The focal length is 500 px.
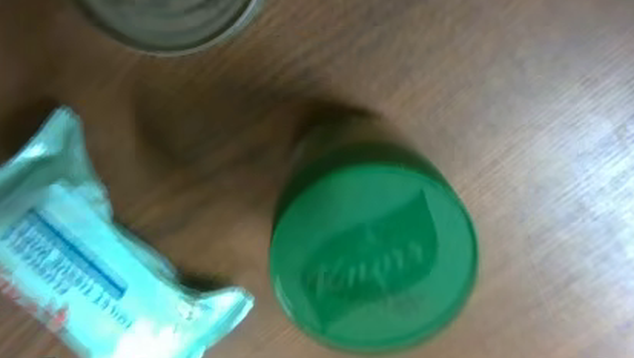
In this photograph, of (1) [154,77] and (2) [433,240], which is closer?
(2) [433,240]

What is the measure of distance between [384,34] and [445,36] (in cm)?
2.6

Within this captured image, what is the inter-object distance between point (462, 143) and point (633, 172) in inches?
3.29

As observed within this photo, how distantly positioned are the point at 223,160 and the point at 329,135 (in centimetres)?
6.1

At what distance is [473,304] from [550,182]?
0.073 metres

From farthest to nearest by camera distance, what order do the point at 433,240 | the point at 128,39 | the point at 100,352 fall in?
the point at 100,352
the point at 128,39
the point at 433,240

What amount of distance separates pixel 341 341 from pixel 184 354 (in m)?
0.096

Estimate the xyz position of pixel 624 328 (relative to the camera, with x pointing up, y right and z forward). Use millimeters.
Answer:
(-79, 163, 256)

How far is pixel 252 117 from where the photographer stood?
0.224 meters

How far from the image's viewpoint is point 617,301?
25.1cm

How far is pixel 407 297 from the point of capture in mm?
156

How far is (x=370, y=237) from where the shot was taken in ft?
0.494

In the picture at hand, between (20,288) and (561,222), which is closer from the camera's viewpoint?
(20,288)

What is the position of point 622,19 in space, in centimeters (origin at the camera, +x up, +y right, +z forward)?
(6.8, 12.9, 21.0)

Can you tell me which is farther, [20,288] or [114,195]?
[114,195]

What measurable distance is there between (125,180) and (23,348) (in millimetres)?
114

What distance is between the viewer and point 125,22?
0.598 ft

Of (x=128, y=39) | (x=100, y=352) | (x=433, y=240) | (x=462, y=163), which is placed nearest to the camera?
(x=433, y=240)

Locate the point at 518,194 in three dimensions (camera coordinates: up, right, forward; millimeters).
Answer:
(-7, 95, 234)

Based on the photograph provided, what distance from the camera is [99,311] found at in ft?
0.661

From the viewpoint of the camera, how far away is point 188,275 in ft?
0.811

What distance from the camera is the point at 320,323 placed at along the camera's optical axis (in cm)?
15.9

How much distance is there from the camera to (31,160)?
20.8 cm
